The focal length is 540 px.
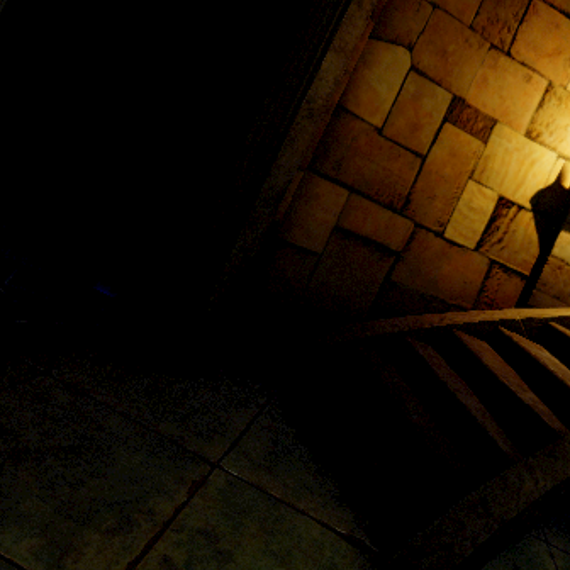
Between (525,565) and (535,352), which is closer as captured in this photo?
(525,565)

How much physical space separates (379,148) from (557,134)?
196 centimetres

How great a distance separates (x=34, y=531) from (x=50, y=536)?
0.06m

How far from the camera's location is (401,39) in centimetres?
444

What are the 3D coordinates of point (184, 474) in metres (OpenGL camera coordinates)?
(-0.48, -0.93, -3.16)

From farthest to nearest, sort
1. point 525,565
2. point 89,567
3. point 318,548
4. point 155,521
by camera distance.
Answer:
point 525,565, point 318,548, point 155,521, point 89,567

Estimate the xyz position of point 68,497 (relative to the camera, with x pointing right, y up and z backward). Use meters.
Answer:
(-0.88, -0.86, -2.70)

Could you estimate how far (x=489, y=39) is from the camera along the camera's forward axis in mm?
4689

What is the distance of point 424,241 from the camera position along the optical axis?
5.23 metres

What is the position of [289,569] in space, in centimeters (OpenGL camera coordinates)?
(6, -127, -281)

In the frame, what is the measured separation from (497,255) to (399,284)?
3.55ft

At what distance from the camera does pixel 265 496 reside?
3.25m

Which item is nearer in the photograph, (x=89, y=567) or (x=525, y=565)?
(x=89, y=567)

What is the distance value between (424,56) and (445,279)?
221 centimetres

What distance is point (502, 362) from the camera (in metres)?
4.58

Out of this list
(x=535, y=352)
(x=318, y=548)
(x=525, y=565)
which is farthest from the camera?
(x=535, y=352)

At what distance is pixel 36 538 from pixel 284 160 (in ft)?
8.89

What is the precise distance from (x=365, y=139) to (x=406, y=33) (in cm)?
103

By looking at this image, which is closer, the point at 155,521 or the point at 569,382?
the point at 155,521

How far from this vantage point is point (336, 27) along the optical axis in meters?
3.80

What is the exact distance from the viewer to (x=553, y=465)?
9.93 ft

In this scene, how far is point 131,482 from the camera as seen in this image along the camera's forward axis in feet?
9.65

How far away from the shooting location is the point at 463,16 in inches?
179
